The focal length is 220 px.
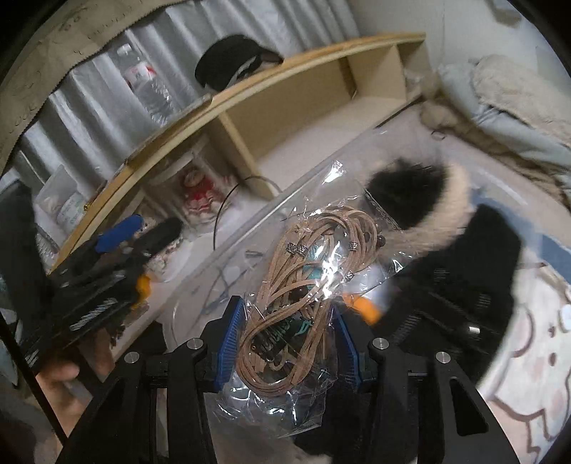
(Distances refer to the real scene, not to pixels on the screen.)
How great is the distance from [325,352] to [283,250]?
0.066m

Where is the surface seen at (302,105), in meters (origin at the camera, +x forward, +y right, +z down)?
(0.656, 0.059, -0.474)

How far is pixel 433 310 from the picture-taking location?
0.138m

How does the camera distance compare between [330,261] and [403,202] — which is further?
[403,202]

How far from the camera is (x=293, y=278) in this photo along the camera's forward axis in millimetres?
126

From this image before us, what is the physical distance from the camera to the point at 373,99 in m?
0.697

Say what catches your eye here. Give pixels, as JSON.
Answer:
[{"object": "bagged cord", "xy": [303, 285]}]

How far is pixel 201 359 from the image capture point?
7.1cm

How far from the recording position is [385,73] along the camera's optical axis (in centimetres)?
57.5

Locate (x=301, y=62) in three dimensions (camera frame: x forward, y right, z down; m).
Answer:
(0.365, 0.035, -0.394)

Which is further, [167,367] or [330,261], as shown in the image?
[330,261]

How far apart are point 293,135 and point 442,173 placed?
2.000 ft

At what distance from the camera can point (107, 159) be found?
1.494 feet

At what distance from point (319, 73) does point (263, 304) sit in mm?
825

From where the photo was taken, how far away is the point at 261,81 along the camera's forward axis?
1.141 ft

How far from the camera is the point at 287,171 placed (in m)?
0.568

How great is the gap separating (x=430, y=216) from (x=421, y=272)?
50 mm

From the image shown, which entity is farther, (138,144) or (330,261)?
(138,144)
